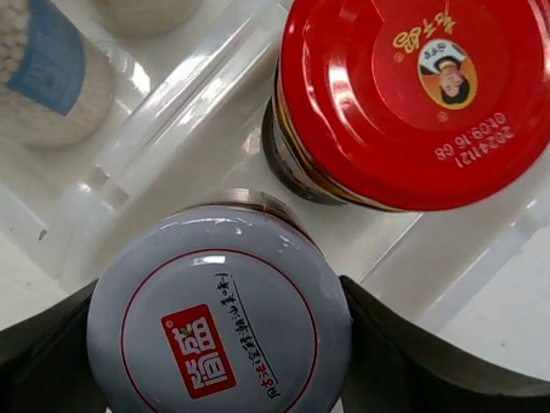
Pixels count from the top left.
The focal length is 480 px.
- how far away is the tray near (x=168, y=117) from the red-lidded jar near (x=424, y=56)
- 9.2 centimeters
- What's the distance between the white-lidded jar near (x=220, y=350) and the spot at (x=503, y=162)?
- 7.4 centimeters
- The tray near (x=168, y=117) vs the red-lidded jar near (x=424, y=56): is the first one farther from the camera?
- Yes
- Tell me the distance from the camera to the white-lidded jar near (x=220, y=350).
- 9.9 centimeters
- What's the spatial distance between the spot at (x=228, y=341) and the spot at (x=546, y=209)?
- 13.2 centimeters
